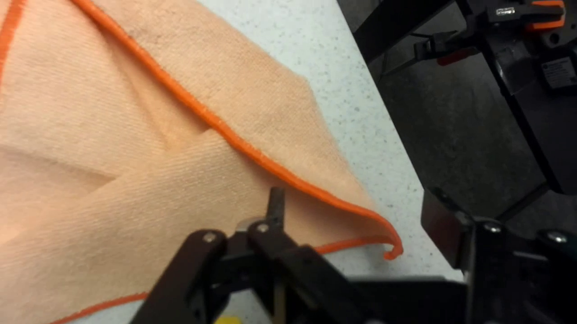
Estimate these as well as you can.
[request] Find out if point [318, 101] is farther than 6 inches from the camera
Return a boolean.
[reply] True
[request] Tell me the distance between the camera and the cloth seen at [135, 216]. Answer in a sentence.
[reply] It's 6.4 inches away.
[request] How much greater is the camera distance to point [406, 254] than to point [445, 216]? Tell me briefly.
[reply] Roughly 3.0 inches.
